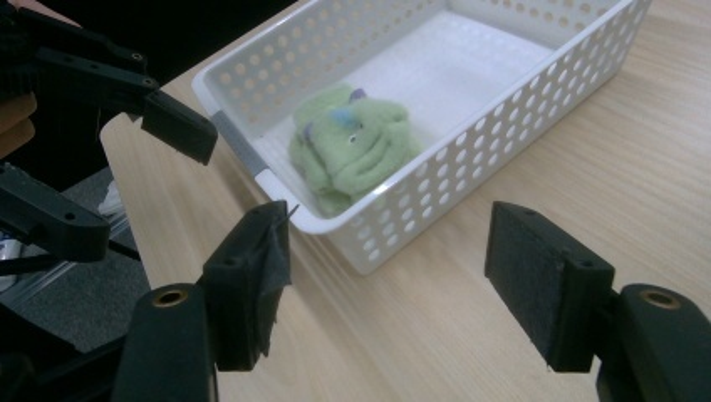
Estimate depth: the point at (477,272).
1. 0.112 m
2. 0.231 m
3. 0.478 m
2.
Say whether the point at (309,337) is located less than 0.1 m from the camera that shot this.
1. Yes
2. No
2.
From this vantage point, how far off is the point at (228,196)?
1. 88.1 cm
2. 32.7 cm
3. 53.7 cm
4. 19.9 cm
2.
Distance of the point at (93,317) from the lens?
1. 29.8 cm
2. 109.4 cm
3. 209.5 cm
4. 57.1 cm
2.
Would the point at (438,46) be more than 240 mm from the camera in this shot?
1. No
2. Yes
2.
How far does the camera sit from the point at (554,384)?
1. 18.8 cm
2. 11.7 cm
1.
